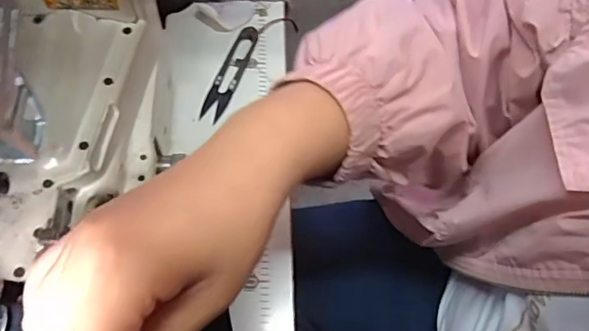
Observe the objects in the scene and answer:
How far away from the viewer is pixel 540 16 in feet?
0.908

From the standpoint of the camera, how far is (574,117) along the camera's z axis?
262 millimetres

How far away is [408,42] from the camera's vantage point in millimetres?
287

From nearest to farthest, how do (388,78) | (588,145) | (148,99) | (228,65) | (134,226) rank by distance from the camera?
(134,226) < (588,145) < (388,78) < (148,99) < (228,65)

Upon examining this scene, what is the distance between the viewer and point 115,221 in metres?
0.201

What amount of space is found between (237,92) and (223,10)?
100 millimetres

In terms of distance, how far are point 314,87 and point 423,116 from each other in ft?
0.218

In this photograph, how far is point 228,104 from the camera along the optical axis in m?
0.456

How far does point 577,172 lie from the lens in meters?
0.254

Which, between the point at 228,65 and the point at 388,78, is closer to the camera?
the point at 388,78

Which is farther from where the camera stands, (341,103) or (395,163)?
(395,163)

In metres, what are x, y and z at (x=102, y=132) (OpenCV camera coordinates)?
(-0.114, -0.020, 0.302)

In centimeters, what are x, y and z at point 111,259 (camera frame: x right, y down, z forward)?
(-6.8, 3.5, 19.1)

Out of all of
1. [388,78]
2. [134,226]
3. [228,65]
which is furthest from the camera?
[228,65]

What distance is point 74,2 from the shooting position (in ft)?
1.034

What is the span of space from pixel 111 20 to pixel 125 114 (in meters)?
0.061

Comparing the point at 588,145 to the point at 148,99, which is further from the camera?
the point at 148,99

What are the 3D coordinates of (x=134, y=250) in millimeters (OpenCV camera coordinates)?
(-60, 32, 192)

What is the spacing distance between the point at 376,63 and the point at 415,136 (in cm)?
4.8

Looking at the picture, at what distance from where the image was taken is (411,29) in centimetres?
29.1

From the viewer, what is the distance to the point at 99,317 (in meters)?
0.188

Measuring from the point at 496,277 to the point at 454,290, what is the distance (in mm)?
122

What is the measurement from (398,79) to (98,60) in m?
0.185
